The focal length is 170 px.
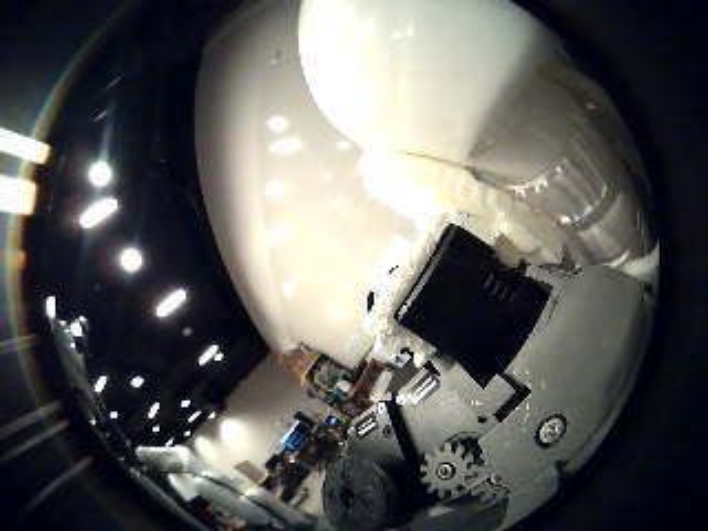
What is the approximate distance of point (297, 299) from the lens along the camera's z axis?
1733mm

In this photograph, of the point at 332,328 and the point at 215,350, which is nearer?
the point at 332,328

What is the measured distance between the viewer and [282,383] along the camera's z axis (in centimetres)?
475.5

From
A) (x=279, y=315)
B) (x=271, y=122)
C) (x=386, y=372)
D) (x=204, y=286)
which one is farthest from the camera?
(x=204, y=286)

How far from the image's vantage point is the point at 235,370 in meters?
4.244

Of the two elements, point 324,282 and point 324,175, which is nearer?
point 324,175

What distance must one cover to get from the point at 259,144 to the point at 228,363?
234.27 inches

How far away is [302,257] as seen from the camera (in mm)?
1310

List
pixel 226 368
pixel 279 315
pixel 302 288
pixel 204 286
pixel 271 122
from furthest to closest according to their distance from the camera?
pixel 226 368 > pixel 204 286 > pixel 279 315 > pixel 302 288 > pixel 271 122

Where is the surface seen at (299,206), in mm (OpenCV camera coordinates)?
(-345, -370, 1039)

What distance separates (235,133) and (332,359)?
292.4 cm

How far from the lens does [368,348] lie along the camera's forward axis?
1.572m

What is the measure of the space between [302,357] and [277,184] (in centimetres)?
232.5

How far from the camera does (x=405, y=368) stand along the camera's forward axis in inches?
26.86

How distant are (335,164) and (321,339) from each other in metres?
1.965

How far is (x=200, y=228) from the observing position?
2.614 meters

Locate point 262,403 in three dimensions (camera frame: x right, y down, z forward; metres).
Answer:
(-2.961, 4.609, 3.995)

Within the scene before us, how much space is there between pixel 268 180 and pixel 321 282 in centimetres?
87.8

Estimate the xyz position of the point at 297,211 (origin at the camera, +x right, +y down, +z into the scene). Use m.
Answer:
(-0.371, -0.351, 1.074)

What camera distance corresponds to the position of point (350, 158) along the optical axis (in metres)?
0.709

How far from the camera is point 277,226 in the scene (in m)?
1.271

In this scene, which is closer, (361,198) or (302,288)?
(361,198)

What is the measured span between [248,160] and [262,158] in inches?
11.33
